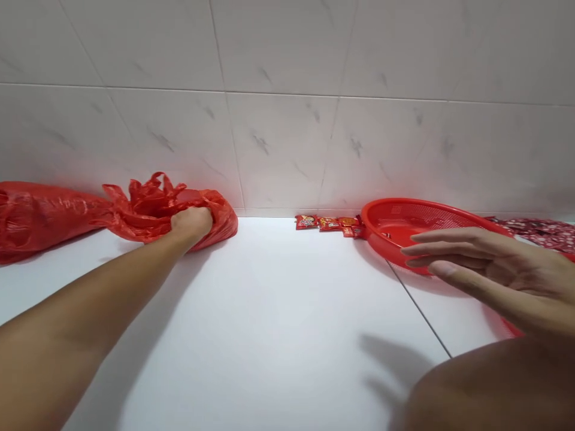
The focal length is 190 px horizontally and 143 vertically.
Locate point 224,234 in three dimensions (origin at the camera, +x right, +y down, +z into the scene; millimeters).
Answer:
(-177, 72, 535)

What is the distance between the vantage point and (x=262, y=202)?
627 millimetres

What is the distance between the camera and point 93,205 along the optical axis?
568mm

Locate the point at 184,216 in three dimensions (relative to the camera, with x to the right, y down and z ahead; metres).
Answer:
(-0.222, 0.004, 0.415)

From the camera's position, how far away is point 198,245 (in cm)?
47.1

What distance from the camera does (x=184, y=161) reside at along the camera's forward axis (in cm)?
52.3

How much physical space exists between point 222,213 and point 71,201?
44.9cm

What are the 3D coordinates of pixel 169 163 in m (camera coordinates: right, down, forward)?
(-0.325, -0.188, 0.529)

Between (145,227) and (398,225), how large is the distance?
2.400ft

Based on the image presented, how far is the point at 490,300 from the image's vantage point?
13.0 cm

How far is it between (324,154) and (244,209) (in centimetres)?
34.3

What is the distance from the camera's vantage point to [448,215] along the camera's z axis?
2.025ft

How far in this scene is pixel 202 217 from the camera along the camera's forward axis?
1.398 ft

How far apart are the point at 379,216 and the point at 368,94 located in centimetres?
44.2

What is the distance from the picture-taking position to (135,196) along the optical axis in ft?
1.393

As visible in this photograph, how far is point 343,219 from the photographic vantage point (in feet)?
2.139
